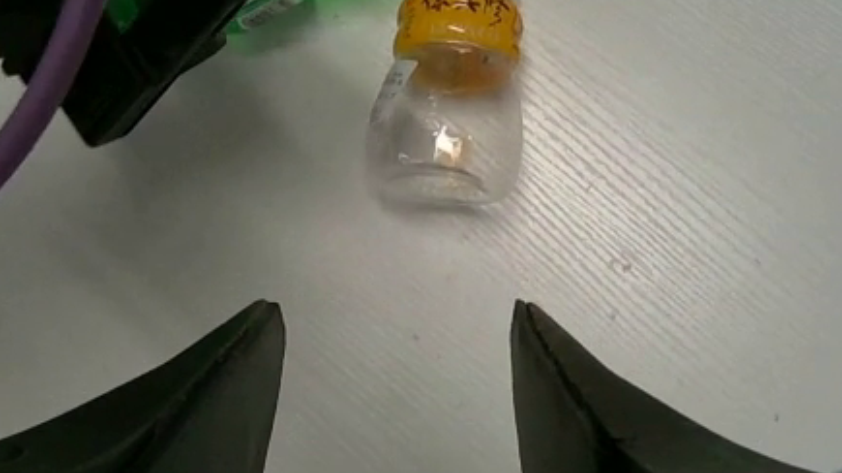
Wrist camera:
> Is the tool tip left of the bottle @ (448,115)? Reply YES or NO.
YES
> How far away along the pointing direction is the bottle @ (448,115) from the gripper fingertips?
approx. 0.177 metres
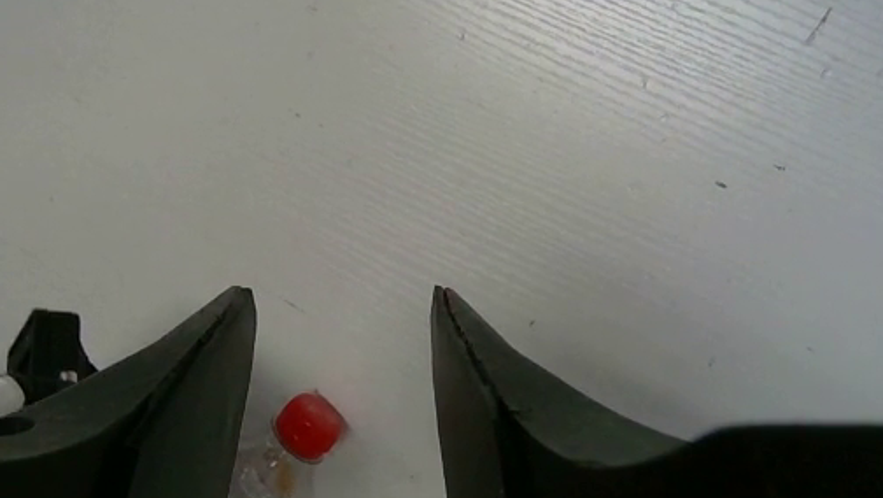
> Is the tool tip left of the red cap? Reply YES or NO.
NO
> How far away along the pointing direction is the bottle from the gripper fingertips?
approx. 0.036 metres
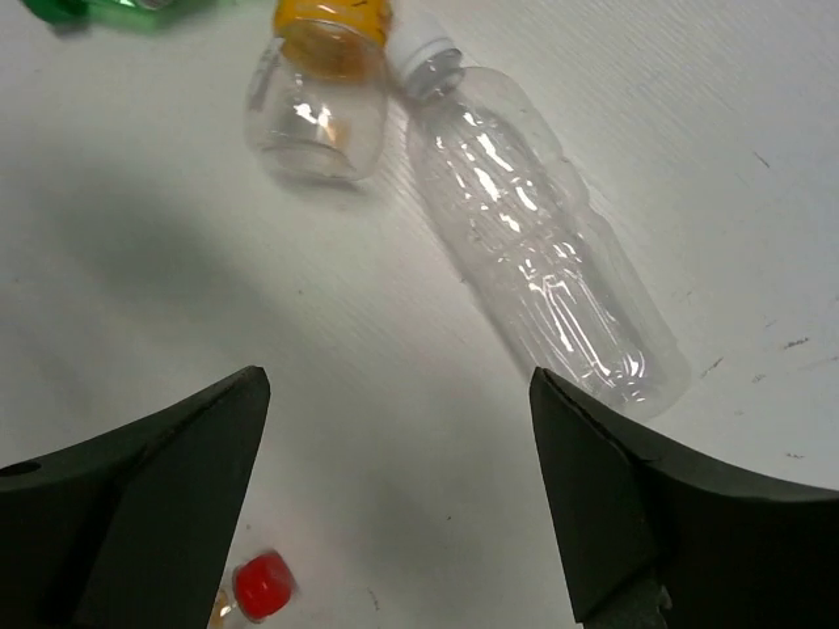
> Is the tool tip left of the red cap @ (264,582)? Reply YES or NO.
NO
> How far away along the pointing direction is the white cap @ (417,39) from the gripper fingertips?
approx. 0.167 metres
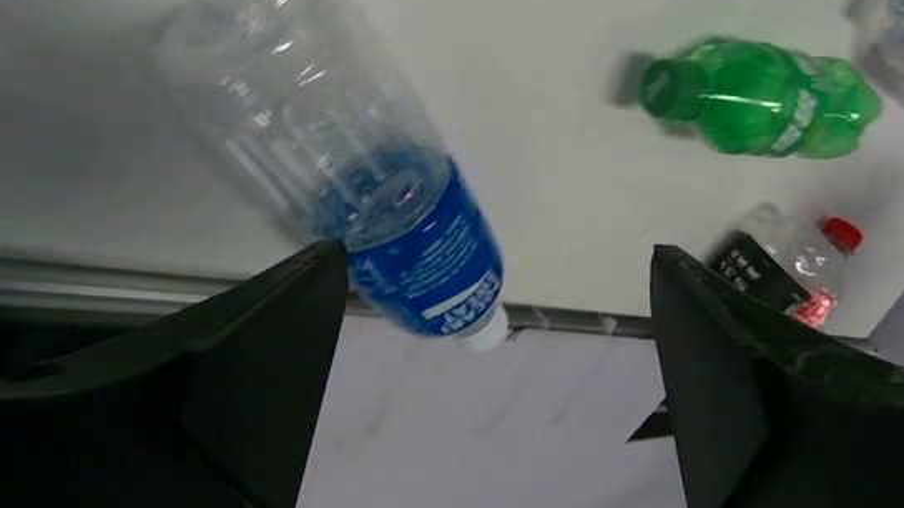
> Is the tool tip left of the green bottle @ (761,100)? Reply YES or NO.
YES
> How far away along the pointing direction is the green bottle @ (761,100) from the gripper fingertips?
approx. 0.161 metres
